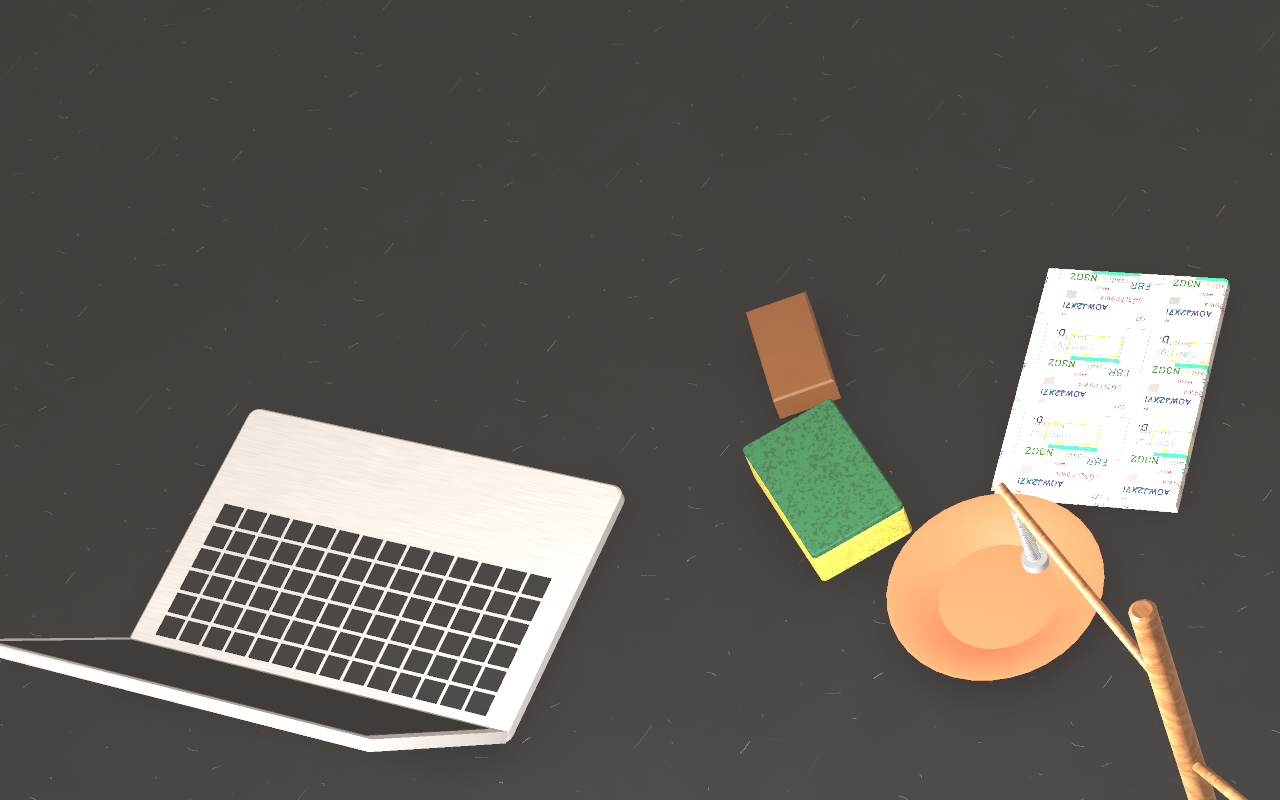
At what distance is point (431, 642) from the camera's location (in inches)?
109.55

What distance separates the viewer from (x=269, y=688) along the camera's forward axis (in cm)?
271.4

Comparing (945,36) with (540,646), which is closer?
(540,646)

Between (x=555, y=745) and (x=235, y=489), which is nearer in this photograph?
(x=555, y=745)

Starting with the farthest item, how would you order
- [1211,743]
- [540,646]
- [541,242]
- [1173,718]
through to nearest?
[541,242], [540,646], [1211,743], [1173,718]

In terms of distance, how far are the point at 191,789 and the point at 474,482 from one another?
0.29 meters

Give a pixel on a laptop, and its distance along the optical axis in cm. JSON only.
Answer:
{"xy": [358, 590], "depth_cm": 282.6}

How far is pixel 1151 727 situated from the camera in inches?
102.77

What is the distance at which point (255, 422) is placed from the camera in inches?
115.61

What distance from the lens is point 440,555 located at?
9.261 feet

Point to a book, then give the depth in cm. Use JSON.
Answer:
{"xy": [1112, 389], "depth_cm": 275.7}

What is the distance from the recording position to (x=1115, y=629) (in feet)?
7.27

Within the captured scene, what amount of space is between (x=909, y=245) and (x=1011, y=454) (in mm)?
209

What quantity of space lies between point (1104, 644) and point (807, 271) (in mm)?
392

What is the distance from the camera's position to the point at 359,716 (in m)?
2.66

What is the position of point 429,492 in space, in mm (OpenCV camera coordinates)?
(-146, 64, 2858)

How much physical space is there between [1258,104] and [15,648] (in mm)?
937

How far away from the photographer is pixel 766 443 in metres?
2.78

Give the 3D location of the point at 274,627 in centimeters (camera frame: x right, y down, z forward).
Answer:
(-25.1, 15.6, 282.5)
